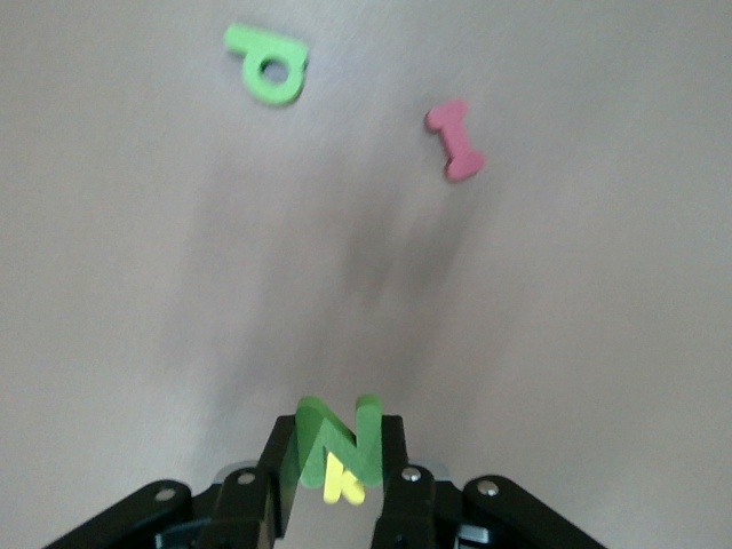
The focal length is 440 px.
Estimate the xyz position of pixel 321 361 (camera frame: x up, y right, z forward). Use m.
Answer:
(-0.042, -0.023, 0.220)

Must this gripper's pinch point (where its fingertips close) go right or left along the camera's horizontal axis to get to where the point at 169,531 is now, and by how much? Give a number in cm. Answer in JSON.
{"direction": "left", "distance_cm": 3.5}

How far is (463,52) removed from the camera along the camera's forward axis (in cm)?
18.6

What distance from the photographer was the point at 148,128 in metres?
0.184

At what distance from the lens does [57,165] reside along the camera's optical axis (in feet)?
0.608

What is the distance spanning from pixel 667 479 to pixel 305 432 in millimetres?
237

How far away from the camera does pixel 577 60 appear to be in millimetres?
190

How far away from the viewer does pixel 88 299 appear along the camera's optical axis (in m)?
0.202

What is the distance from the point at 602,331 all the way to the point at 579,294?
0.026 metres

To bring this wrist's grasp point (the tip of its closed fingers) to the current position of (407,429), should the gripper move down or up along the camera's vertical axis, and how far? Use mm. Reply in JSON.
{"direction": "down", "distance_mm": 21}

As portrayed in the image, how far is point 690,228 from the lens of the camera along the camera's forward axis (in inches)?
8.50

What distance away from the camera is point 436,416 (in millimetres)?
234

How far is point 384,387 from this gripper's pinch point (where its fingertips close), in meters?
0.066

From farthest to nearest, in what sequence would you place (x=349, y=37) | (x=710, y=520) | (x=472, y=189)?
(x=710, y=520) > (x=472, y=189) > (x=349, y=37)

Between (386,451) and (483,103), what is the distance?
0.486 ft

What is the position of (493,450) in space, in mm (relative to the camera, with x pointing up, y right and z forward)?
(-96, 69, 242)

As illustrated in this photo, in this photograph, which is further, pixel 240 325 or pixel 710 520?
pixel 710 520

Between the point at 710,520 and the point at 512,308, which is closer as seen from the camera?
the point at 512,308

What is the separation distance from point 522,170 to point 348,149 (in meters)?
0.080

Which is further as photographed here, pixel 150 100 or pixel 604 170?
pixel 604 170

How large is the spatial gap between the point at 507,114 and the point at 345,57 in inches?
2.92

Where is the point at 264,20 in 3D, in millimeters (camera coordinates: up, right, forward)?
(103, -42, 177)

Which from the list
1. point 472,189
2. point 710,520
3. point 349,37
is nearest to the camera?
point 349,37

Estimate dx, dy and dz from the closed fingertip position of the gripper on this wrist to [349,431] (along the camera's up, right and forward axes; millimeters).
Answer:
(7, 4, -14)

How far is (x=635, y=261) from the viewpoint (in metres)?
0.218

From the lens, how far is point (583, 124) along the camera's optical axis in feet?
0.650

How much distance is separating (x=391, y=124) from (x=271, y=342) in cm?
11.6
